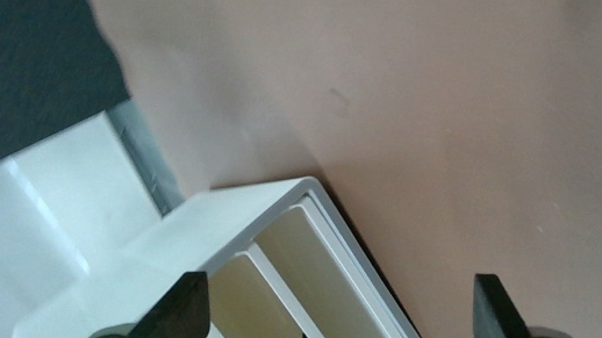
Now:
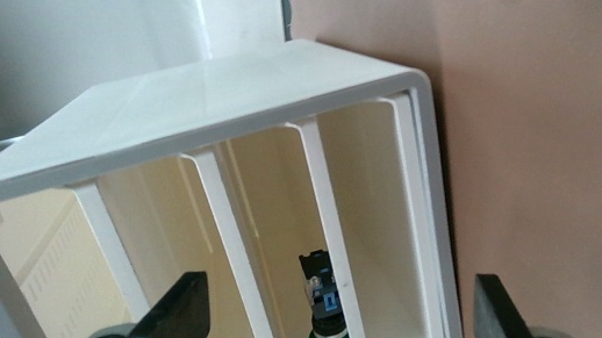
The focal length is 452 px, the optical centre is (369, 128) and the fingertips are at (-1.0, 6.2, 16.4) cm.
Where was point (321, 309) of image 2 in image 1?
out of view
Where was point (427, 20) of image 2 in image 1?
[296, 141]
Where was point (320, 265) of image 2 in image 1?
out of view
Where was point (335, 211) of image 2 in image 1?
[298, 303]
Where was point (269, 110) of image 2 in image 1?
[222, 249]
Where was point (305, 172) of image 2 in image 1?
[264, 286]
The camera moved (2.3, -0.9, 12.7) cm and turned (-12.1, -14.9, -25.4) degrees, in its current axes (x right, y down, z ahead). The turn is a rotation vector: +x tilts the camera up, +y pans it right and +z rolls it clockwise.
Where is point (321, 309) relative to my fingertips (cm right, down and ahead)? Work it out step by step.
Same point in image 1: out of view, so can't triangulate
Estimated depth ≈ 33.9 cm
Right of the camera ≈ -3.7 cm
Down from the camera ≈ 13.7 cm
From the fingertips = (right, down, depth) − fingertips = (-3.7, 13.7, 33.9) − (-1.0, 6.2, 16.4) = (-2.7, 7.5, 17.5) cm
Between the fingers? no
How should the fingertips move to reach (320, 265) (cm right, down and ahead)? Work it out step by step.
Same point in image 1: out of view, so can't triangulate
Estimated depth ≈ 34.1 cm
Right of the camera = (x − centre x) × depth / focal length = (320 − 369) × 34.1 / 452 = -3.7 cm
Down from the camera = (y − centre y) × depth / focal length = (265 − 128) × 34.1 / 452 = 10.3 cm
From the fingertips = (right, down, depth) − fingertips = (-3.7, 10.3, 34.1) − (-1.0, 6.2, 16.4) = (-2.7, 4.1, 17.7) cm
Between the fingers? no
